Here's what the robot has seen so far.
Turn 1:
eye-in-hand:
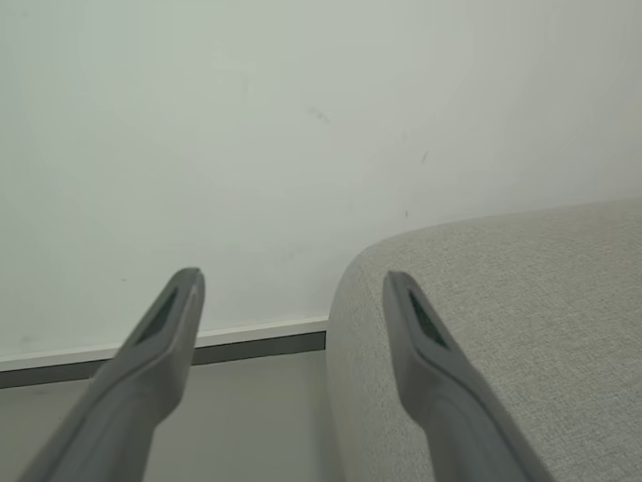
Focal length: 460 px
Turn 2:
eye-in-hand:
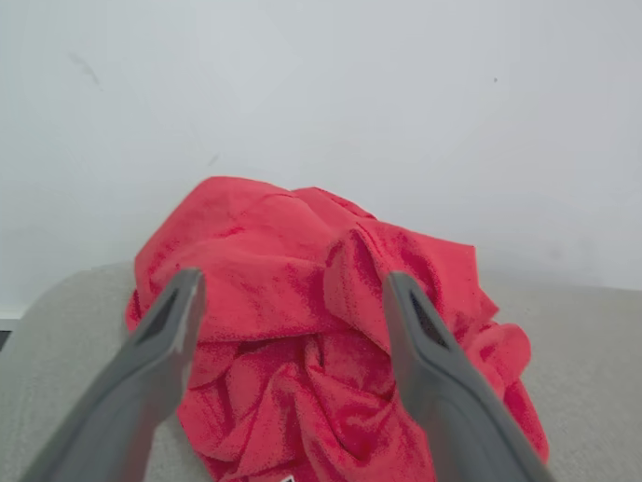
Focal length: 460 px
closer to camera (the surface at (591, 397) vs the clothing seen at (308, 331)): The clothing seen at (308, 331)
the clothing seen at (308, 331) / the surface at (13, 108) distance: 47cm
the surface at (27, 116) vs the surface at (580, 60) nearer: The surface at (27, 116)
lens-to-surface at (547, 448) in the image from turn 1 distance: 25cm
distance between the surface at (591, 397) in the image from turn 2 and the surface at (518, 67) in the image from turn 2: 47cm
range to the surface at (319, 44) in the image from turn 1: 64cm
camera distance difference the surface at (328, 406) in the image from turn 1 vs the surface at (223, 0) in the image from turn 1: 13cm
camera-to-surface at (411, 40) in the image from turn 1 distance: 65cm
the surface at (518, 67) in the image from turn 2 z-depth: 64cm
